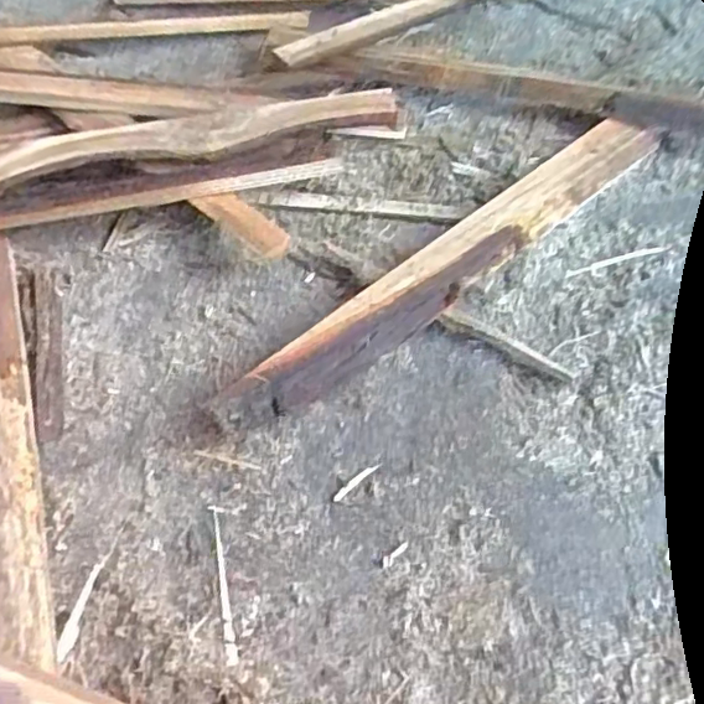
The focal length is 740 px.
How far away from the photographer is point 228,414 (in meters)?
0.537

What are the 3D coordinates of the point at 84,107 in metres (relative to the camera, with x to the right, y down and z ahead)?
(-0.257, -0.236, 0.715)

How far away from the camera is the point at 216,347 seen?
0.611m

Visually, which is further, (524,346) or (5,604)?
(524,346)

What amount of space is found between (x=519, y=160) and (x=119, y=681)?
0.526 meters

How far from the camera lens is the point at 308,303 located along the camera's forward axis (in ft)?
2.053

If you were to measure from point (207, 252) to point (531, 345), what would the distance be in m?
0.291

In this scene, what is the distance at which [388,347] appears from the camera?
579 millimetres

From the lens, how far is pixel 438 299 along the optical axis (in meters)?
0.594

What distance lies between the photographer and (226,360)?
60.4cm

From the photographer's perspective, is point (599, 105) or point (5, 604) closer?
point (5, 604)

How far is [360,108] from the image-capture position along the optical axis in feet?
2.183

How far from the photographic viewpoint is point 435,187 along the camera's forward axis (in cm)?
67.7

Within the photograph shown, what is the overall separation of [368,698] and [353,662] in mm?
23

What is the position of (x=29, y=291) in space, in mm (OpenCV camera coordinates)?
(-280, -52, 643)

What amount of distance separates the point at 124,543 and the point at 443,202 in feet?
1.283

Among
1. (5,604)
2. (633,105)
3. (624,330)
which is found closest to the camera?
(5,604)

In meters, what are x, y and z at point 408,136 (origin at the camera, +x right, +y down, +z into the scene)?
(0.055, -0.209, 0.723)

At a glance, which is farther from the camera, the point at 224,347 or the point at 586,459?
the point at 224,347

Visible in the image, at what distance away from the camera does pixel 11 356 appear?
57.8 cm

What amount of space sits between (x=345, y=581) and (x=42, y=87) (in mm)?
557

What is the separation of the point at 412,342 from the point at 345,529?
15.7 centimetres

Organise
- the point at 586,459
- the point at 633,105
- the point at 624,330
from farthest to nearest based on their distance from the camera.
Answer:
the point at 633,105, the point at 624,330, the point at 586,459
